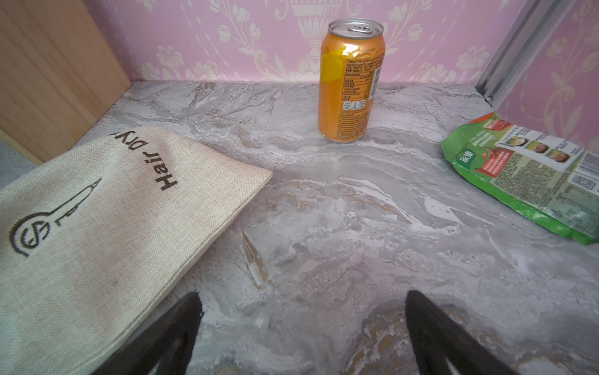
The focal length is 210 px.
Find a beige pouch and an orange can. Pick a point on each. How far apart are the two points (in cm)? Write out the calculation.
Beige pouch: at (113, 217), depth ≈ 13.6 cm
Orange can: at (352, 51), depth ≈ 19.5 cm
Gap in the image plane ≈ 21.7 cm
Depth gap = 19.5 - 13.6 = 5.9 cm
Total distance = √(gap in the image plane² + depth gap²) = √(21.7² + 5.9²) = 22.5 cm
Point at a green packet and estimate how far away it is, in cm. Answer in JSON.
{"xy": [531, 168], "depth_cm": 21.7}
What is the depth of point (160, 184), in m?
0.165
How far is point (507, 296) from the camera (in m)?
0.165
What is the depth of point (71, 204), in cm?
15.4
